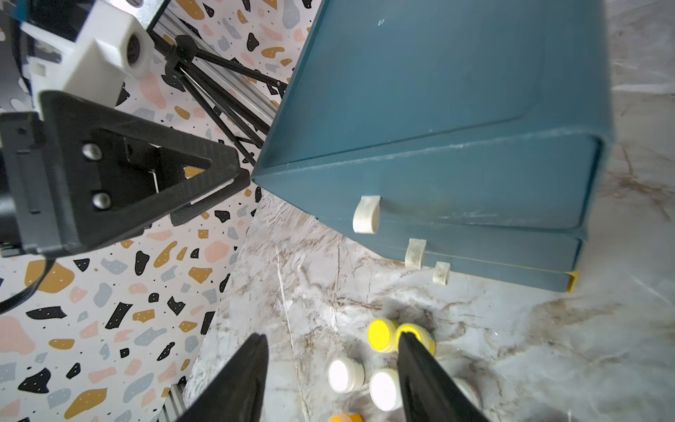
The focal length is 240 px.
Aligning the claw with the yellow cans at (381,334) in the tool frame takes 0.054 m right and 0.151 m down.
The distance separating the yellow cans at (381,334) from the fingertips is 0.200 m.
